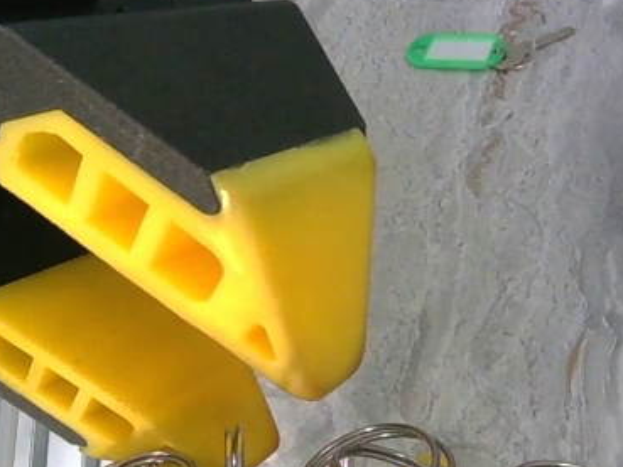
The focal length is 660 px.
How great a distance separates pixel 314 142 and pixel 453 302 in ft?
0.646

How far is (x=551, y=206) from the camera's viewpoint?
0.290m

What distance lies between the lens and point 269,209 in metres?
0.084

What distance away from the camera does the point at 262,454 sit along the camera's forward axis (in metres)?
0.126

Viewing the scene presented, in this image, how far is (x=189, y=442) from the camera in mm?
118

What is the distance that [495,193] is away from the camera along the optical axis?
11.84 inches

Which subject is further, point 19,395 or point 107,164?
point 19,395

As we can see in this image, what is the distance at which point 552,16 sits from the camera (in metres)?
0.343

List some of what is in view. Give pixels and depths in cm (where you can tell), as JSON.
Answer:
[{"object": "green plastic tag", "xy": [461, 51], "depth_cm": 34.4}, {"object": "thin wire split ring", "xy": [233, 461]}]

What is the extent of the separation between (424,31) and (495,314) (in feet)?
0.545

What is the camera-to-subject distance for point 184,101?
0.285ft

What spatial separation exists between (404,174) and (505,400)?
11.5 cm

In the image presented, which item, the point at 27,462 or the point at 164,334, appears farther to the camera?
the point at 27,462

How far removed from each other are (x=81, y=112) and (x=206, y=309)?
0.031 metres

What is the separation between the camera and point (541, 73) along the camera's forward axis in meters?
0.327

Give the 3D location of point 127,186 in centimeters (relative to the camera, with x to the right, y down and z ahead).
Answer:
(-2.4, -0.6, 8.5)

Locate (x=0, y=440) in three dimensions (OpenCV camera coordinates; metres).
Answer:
(-0.153, 0.103, 0.304)

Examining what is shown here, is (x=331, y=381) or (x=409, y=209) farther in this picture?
(x=409, y=209)
